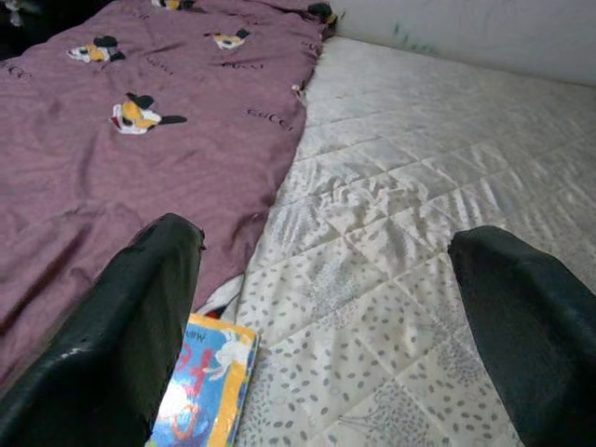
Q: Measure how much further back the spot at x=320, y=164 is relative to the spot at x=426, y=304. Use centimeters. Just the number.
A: 20.7
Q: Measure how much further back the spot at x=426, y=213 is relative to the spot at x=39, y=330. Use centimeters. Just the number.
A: 28.7
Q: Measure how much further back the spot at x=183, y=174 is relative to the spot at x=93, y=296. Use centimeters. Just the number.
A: 50.7
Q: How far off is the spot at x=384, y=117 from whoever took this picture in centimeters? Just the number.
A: 86.8
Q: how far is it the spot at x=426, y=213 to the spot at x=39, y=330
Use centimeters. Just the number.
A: 53.4
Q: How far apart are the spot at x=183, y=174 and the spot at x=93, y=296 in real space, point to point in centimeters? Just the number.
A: 53.2
